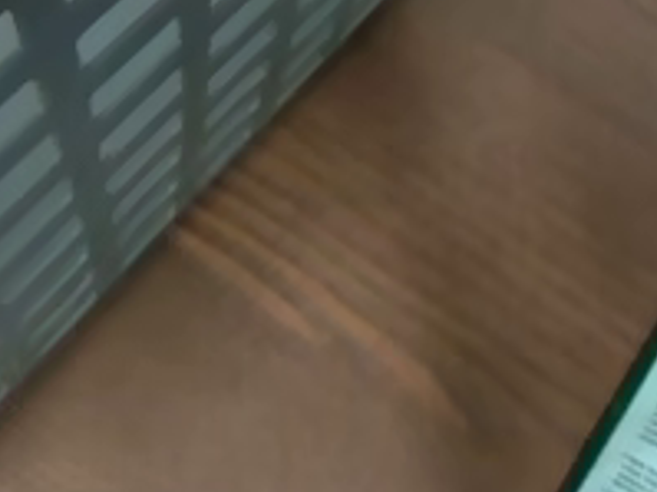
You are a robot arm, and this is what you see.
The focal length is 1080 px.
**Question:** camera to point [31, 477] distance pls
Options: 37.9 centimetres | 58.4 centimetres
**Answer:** 37.9 centimetres

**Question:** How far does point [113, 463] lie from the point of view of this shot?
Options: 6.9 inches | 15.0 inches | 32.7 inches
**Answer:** 15.0 inches

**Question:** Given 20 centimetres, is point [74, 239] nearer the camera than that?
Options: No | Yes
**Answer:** No

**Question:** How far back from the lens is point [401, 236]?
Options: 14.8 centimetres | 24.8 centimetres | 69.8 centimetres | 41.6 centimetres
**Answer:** 41.6 centimetres

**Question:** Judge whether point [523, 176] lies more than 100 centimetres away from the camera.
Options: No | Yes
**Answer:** No

